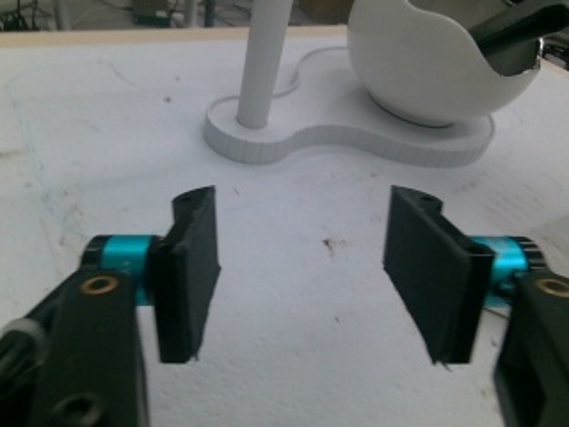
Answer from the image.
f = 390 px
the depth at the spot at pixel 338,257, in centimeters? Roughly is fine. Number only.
19
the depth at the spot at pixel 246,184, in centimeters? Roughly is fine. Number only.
22
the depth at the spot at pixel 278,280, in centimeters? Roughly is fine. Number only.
17
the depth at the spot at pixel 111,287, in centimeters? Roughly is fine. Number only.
7
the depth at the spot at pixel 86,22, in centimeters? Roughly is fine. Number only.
180
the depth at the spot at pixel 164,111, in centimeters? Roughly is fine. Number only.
25
